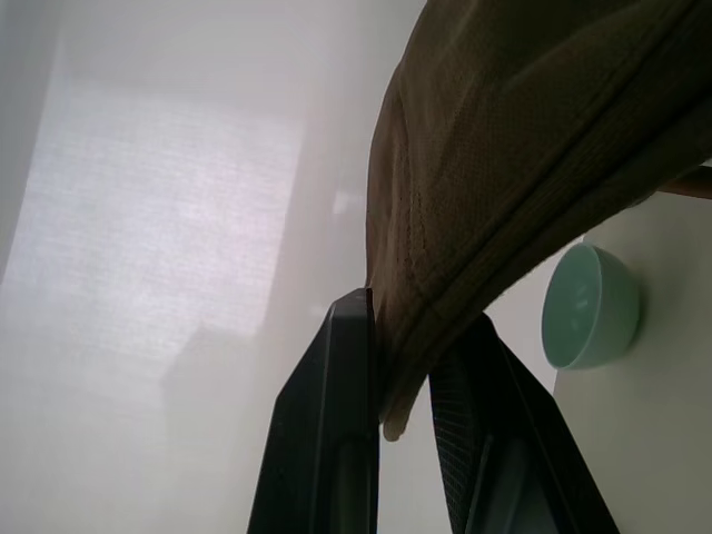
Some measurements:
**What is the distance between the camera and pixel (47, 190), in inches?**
Looks like 24.5 in.

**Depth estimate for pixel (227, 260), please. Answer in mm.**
616 mm from the camera.

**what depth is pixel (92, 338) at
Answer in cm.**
Roughly 62.6 cm.

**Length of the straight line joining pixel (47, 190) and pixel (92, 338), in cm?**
Around 22.3 cm, point to point.

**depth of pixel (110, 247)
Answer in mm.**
Approximately 619 mm.

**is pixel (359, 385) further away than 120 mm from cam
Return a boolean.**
false

